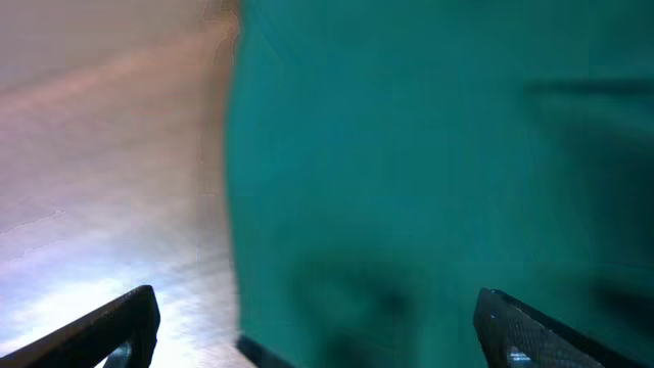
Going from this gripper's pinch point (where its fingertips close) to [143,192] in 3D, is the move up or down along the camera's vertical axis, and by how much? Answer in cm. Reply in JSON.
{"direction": "up", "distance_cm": 2.7}

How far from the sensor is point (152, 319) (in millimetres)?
92

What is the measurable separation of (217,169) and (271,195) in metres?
0.056

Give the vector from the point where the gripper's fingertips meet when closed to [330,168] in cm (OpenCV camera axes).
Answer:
(0.5, -4.6, 16.1)

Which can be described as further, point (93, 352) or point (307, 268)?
point (307, 268)

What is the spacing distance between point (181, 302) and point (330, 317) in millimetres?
113

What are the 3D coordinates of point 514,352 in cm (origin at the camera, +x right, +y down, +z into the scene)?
(4.6, 4.1, 8.0)

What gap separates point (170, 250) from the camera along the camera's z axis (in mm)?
260

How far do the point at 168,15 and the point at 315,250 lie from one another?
250 millimetres

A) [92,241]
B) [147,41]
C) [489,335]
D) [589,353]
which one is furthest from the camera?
[147,41]

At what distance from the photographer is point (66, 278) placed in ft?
0.858

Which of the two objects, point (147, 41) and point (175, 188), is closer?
point (175, 188)

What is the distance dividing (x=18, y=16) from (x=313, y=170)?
266mm

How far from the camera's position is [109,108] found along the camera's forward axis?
304mm

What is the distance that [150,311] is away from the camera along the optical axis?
0.298 ft

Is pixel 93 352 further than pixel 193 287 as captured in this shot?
No

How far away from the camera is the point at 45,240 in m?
0.273

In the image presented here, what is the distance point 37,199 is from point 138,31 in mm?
174

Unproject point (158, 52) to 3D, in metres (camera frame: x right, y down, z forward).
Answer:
(-0.159, -0.125, 0.317)

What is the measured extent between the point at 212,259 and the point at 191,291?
0.028 meters

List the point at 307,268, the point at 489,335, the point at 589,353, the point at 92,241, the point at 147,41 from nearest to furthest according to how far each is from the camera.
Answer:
the point at 589,353 → the point at 489,335 → the point at 307,268 → the point at 92,241 → the point at 147,41

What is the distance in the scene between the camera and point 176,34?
1.049 ft

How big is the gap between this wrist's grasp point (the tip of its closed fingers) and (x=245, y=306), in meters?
0.164

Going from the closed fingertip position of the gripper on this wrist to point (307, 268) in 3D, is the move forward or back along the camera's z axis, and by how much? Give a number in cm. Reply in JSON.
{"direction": "forward", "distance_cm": 14.3}

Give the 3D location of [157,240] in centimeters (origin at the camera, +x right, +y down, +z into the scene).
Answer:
(-13.2, 4.6, 26.3)

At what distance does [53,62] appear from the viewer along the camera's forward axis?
1.005 ft

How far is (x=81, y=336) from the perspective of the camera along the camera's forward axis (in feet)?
0.212
